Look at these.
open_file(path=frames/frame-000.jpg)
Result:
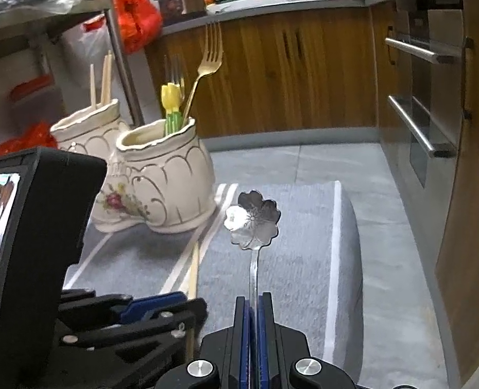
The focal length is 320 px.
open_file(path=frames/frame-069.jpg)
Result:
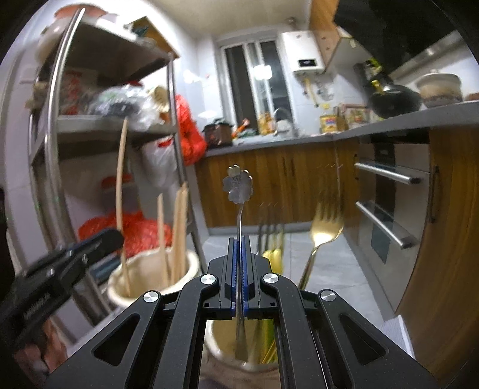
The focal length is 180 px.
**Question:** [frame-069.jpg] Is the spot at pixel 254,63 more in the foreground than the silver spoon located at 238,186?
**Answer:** No.

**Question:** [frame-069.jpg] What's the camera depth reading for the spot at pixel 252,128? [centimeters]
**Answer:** Approximately 206 cm.

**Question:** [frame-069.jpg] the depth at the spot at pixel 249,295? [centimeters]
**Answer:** About 7 cm from the camera.

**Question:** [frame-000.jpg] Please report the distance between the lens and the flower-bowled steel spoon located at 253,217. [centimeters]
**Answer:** Looks like 15 cm.

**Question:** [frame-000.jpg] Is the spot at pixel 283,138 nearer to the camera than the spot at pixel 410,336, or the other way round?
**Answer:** Should be the spot at pixel 410,336.

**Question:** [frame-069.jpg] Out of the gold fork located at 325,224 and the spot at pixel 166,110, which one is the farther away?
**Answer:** The spot at pixel 166,110, it's more distant.

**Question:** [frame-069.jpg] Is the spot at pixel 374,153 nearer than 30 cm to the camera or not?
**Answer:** No.

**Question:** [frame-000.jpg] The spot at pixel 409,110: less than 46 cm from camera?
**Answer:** No.

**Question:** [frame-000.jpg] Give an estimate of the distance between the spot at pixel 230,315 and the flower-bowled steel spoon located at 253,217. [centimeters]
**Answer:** Approximately 10 cm.

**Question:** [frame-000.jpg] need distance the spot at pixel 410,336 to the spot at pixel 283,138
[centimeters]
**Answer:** Around 130 cm.

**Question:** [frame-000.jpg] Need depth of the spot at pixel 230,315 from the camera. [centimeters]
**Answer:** I'd say 21 cm.

